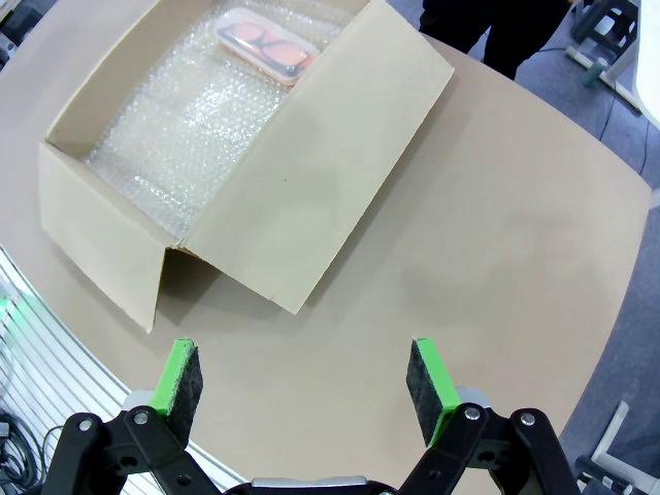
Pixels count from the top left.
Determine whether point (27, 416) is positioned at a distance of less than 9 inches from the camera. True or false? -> false
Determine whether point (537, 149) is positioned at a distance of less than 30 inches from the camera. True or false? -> true
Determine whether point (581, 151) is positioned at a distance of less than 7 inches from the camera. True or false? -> false
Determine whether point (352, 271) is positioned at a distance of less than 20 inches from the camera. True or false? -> true
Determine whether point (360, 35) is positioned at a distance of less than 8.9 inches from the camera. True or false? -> false
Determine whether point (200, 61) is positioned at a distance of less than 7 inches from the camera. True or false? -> false
